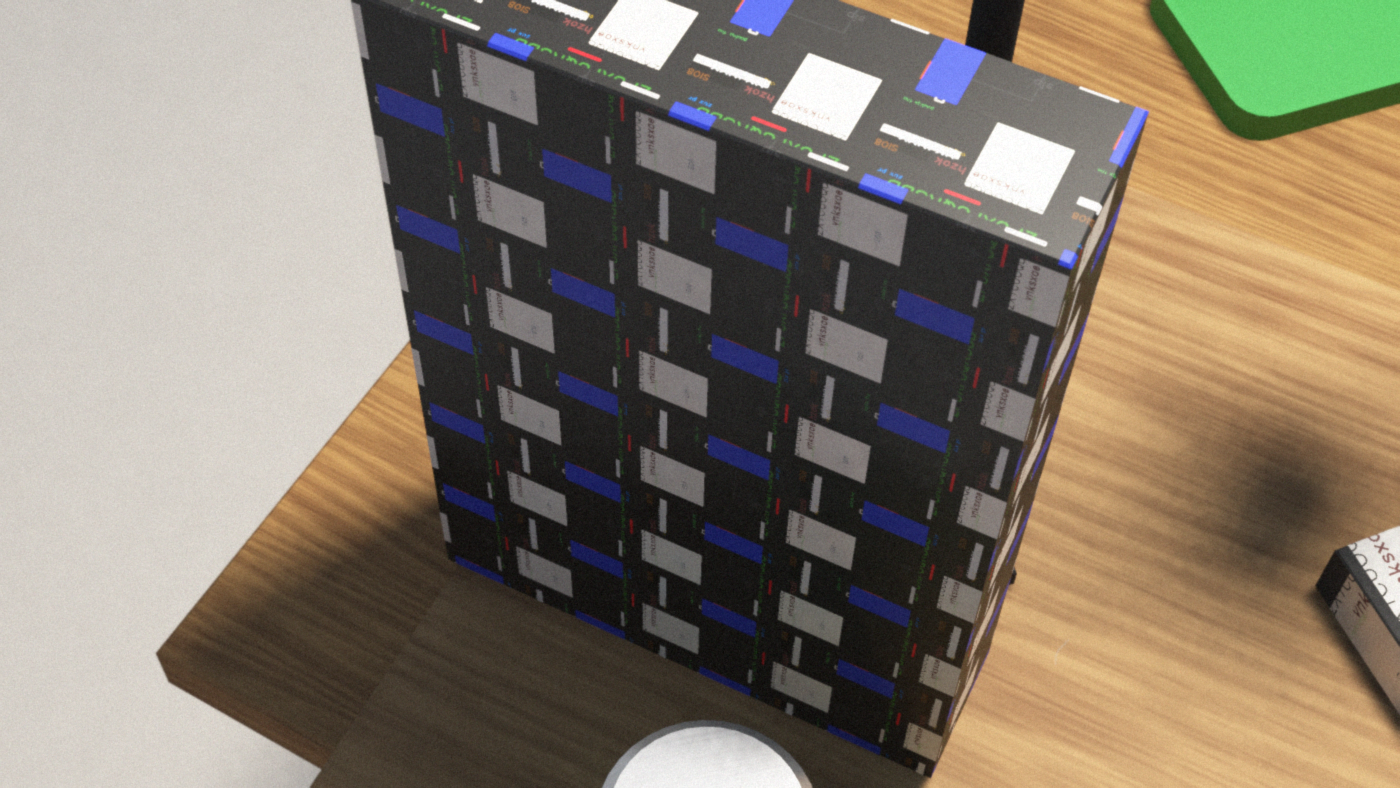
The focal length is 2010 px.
Question: Pixel x=841, y=705 is it farther from camera than the box located at x=744, y=325? Yes or no?
Answer: Yes

Question: I need to know which of pixel x=205, y=299 and pixel x=565, y=523 is farther from the camera.
Answer: Pixel x=205, y=299

Question: In the actual world, the box located at x=744, y=325 is how far from pixel x=1338, y=51?
Answer: Around 48.5 centimeters

Question: Between pixel x=1338, y=51 and pixel x=925, y=552, what's closest to the camera?
Answer: Pixel x=925, y=552

Question: Out of pixel x=1103, y=203 and pixel x=1071, y=347, which one is the farther away?
Answer: Pixel x=1071, y=347

